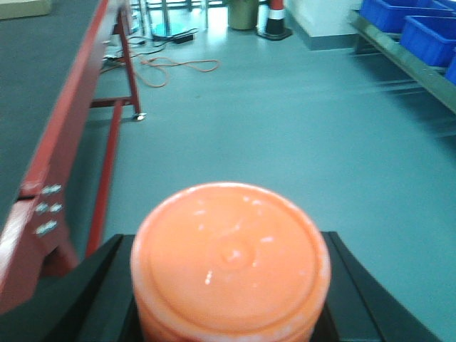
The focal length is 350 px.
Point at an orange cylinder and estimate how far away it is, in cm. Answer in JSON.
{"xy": [231, 263], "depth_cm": 8.8}
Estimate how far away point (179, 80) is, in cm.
242.9
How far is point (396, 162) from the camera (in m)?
1.76
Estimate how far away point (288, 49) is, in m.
2.81
